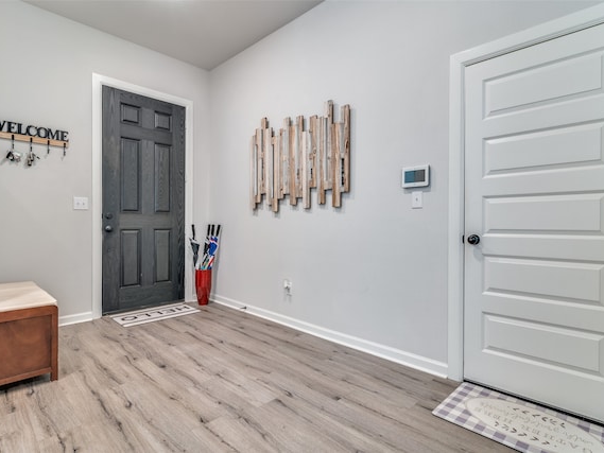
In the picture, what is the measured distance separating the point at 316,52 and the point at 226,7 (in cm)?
88

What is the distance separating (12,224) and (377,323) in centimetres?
313

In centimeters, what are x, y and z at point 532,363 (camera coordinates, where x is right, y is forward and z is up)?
(125, 178, -74)

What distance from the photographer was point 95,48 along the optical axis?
333 centimetres

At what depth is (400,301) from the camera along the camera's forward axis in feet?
7.57

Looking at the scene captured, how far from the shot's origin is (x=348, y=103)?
8.52 ft

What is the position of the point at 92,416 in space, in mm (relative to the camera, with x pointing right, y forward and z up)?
(-1042, 1705, -949)

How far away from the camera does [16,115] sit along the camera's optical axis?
115 inches

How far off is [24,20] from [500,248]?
4.15m

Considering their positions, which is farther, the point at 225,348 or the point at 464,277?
the point at 225,348

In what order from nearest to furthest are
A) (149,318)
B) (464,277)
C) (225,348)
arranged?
(464,277)
(225,348)
(149,318)

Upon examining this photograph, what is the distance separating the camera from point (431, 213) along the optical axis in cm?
215

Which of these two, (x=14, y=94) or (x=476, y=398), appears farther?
(x=14, y=94)

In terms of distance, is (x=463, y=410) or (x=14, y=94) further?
(x=14, y=94)

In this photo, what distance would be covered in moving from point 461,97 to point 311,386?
1973 mm

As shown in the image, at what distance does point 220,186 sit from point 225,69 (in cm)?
135

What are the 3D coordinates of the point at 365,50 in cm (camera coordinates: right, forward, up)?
(48, 249, 132)

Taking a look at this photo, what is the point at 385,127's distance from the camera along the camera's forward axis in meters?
2.37

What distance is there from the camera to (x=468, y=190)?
2012 mm

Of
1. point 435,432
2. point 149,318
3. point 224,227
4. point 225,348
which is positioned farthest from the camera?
point 224,227

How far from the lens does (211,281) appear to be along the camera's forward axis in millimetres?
4087

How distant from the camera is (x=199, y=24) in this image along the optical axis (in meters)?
3.18

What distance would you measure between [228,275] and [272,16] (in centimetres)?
265
